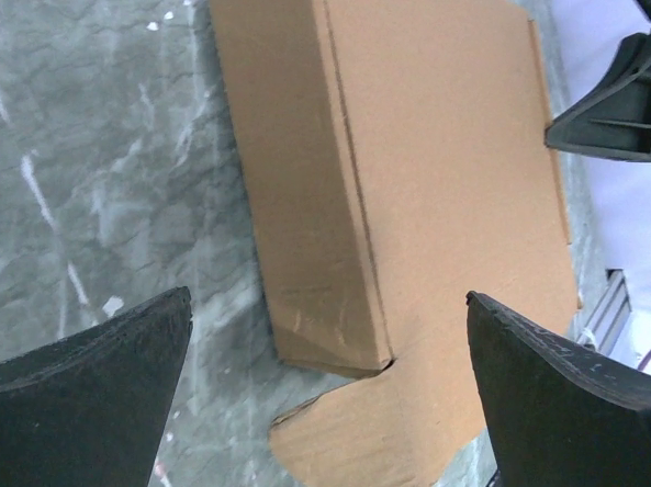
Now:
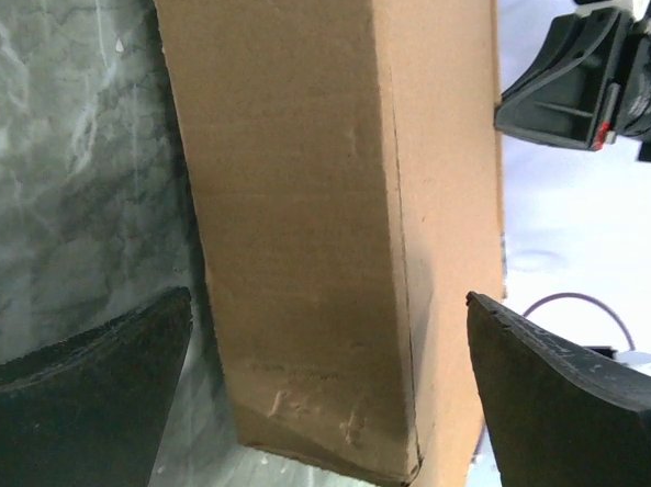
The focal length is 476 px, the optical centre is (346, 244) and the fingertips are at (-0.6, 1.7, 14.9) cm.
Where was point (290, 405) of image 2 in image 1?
[306, 320]
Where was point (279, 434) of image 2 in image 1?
[301, 348]
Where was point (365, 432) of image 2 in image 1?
[349, 331]
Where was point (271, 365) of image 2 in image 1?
[292, 290]
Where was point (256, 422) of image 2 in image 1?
[288, 341]
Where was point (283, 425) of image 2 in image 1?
[303, 335]
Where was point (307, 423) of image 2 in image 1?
[316, 332]
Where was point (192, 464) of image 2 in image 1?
[252, 376]
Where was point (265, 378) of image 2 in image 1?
[290, 304]
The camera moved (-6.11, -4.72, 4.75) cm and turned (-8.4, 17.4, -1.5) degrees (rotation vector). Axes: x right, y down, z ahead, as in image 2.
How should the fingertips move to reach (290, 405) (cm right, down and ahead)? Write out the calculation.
Match in image 1: (306, 320)
Lens distortion: small
With the camera's turn undone = (306, 320) rotated by (8.4, -17.4, 1.5) degrees = (152, 249)
Disparity in y = 249 − 405 = -156 px
Pixels from centre = 249 − 244 = 5 px
Depth = (focal length × move down − pixels from centre × move ahead) ÷ disparity = (476 × (-4.72) − 5 × 4.75) ÷ (-156) = (-2246.72 − 23.75) ÷ (-156) = -2270.47 ÷ (-156) = 14.6 cm
Right of the camera = (x − centre x) × depth ÷ focal length = (290 − 346) × 14.6 ÷ 476 = -1.7 cm
Down from the camera = (y − centre y) × depth ÷ focal length = (405 − 244) × 14.6 ÷ 476 = 4.9 cm
From the fingertips = (right, down, depth) − fingertips = (-1.7, 4.9, 14.6) − (-0.6, 1.7, 14.9) = (-1.1, 3.2, -0.3) cm
Between the fingers? maybe
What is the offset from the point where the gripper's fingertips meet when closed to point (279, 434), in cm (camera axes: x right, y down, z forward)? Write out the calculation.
Match in image 1: (301, 348)
Lens distortion: small
With the camera's turn undone = (301, 348) rotated by (8.4, -17.4, 1.5) degrees = (146, 278)
Disparity in y = 278 − 434 = -156 px
Pixels from centre = 278 − 244 = 34 px
Depth = (focal length × move down − pixels from centre × move ahead) ÷ disparity = (476 × (-4.72) − 34 × 4.75) ÷ (-156) = (-2246.72 − 161.5) ÷ (-156) = -2408.22 ÷ (-156) = 15.4 cm
Right of the camera = (x − centre x) × depth ÷ focal length = (279 − 346) × 15.4 ÷ 476 = -2.2 cm
Down from the camera = (y − centre y) × depth ÷ focal length = (434 − 244) × 15.4 ÷ 476 = 6.1 cm
From the fingertips = (right, down, depth) − fingertips = (-2.2, 6.1, 15.4) − (-0.6, 1.7, 14.9) = (-1.6, 4.4, 0.5) cm
Between the fingers? no
